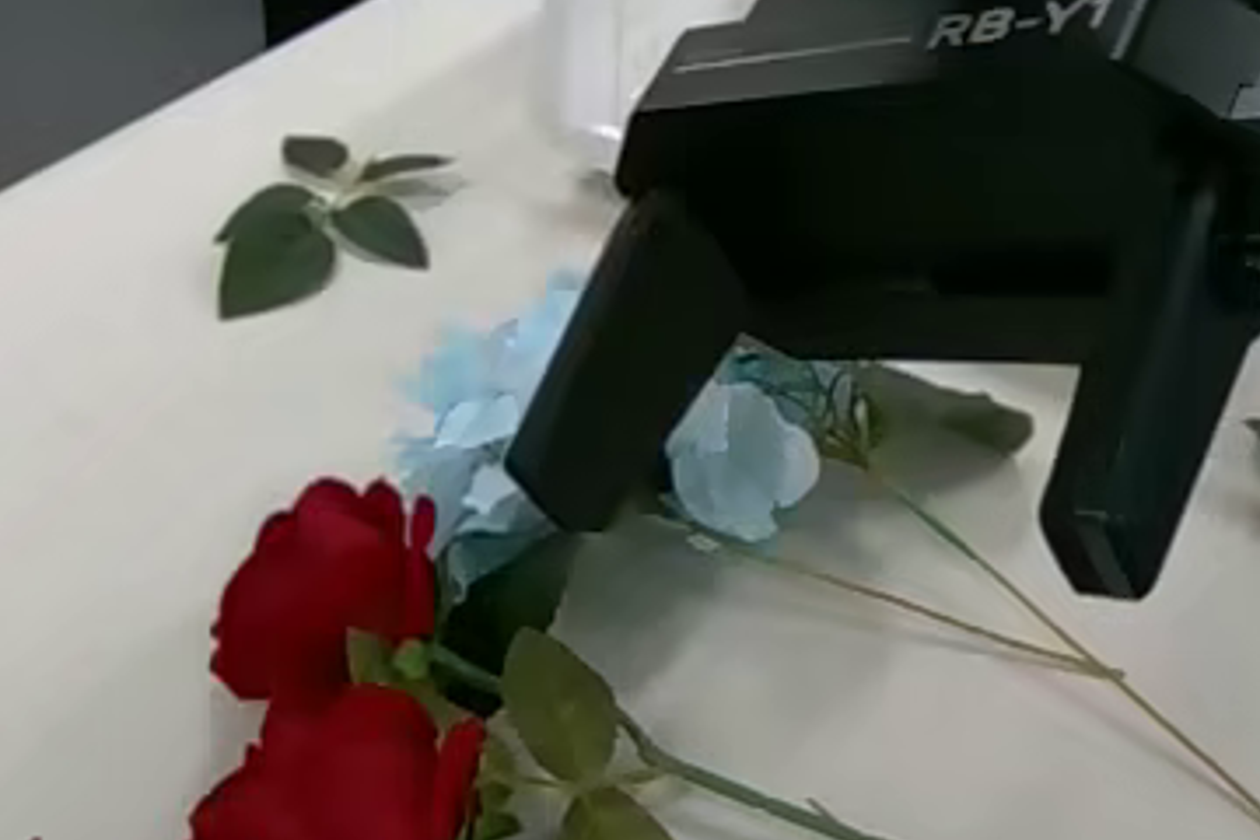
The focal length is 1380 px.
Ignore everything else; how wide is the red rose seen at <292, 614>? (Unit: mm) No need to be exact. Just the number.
63
